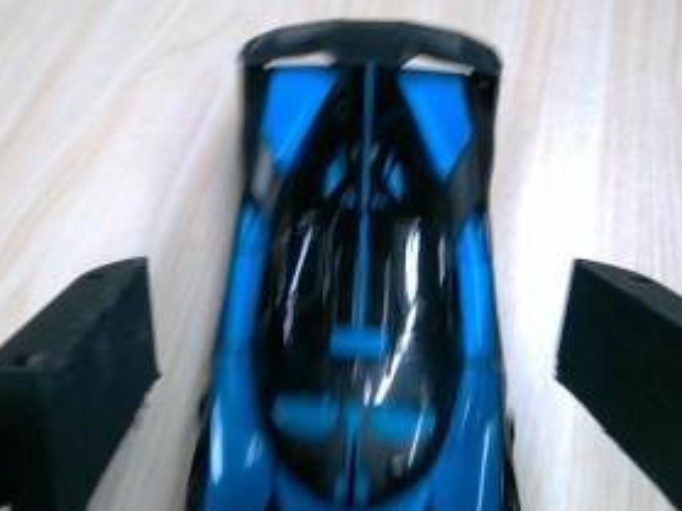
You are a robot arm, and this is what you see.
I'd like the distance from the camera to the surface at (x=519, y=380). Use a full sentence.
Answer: The distance from the camera to the surface at (x=519, y=380) is 0.139 m.
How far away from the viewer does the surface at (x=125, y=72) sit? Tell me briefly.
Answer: The depth at the surface at (x=125, y=72) is 0.176 m.
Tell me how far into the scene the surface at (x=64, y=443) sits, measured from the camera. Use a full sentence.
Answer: The camera is separated from the surface at (x=64, y=443) by 0.065 m.
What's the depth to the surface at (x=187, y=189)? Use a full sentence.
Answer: The estimated depth of the surface at (x=187, y=189) from the camera is 0.159 m.
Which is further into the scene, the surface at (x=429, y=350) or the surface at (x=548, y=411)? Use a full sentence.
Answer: Between the surface at (x=548, y=411) and the surface at (x=429, y=350), the one that lies farther from the camera is the surface at (x=548, y=411).
